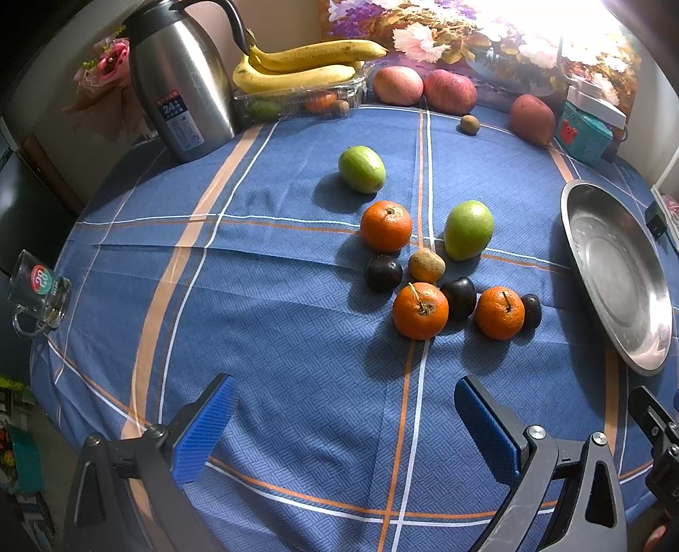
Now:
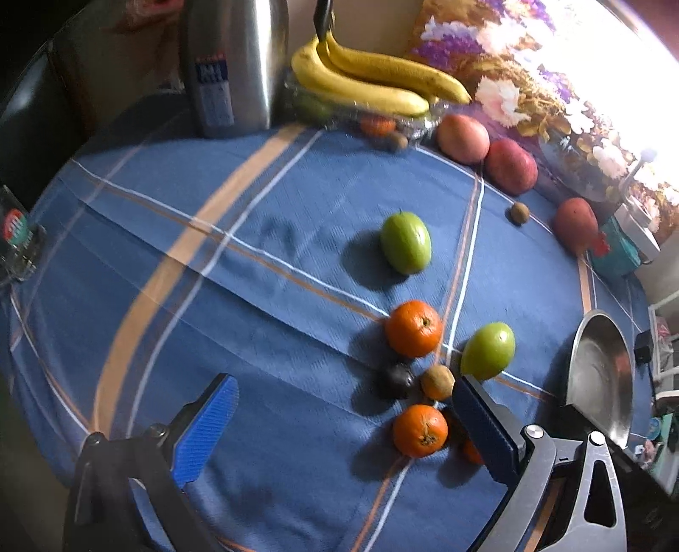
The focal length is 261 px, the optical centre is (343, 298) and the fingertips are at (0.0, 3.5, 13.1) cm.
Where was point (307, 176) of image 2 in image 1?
[274, 156]
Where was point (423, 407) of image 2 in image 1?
[413, 284]
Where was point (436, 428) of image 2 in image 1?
[431, 296]
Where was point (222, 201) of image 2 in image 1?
[211, 196]
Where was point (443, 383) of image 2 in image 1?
[427, 259]
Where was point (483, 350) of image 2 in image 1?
[458, 222]
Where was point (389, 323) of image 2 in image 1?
[361, 228]
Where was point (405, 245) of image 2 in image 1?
[359, 168]
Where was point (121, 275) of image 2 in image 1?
[141, 277]
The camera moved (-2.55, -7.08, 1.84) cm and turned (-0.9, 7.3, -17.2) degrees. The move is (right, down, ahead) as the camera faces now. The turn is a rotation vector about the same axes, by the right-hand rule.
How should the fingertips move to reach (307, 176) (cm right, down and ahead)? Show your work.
Same point in image 1: (274, 156)
Lens distortion: too large to triangulate
Depth by eye ≈ 23.0 cm
Right of the camera ≈ -3.5 cm
Down from the camera ≈ -11.7 cm
Offset = (right, down, depth) - fingertips = (-3.5, -11.7, 23.0) - (0.0, 3.5, 13.1) = (-3.5, -15.2, 9.9) cm
Would closing now pinch that exact spot? no
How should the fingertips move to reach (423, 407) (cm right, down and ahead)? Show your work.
Same point in image 1: (413, 284)
Lens distortion: too large to triangulate
Depth by eye ≈ 15.0 cm
Right of the camera ≈ 5.1 cm
Down from the camera ≈ 6.9 cm
Offset = (right, down, depth) - fingertips = (5.1, 6.9, 15.0) - (0.0, 3.5, 13.1) = (5.1, 3.4, 1.9) cm
Would closing now pinch that exact spot? no
